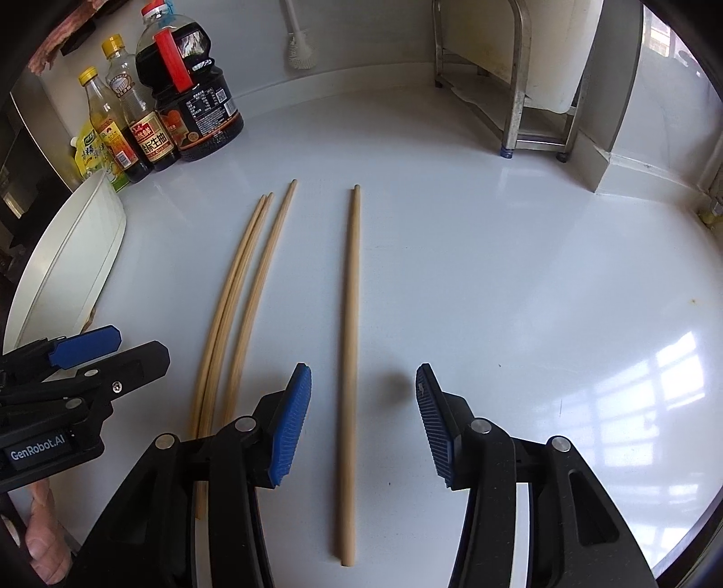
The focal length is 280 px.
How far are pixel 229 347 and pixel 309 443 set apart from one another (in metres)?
0.072

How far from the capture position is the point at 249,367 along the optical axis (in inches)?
5.61

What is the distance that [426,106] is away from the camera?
0.849 ft

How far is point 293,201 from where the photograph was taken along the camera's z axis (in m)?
0.200

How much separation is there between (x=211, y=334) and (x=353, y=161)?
0.176m

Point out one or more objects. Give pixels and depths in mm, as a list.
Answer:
- glossy white counter (520, 272): 146 mm

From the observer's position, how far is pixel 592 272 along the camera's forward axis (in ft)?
0.455

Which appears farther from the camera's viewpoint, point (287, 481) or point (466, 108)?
point (466, 108)

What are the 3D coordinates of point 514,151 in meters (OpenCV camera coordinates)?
(0.142, -0.147, 0.202)

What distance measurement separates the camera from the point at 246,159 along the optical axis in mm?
250

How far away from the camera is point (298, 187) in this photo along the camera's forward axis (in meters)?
0.207

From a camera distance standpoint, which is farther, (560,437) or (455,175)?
(455,175)

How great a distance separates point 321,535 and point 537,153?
1.102ft

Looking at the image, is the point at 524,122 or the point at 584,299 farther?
the point at 524,122

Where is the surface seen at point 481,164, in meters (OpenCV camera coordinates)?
(0.099, -0.120, 0.196)

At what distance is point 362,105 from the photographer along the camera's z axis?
0.905 ft

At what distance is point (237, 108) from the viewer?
10.84 inches

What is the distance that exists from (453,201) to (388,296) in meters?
0.088
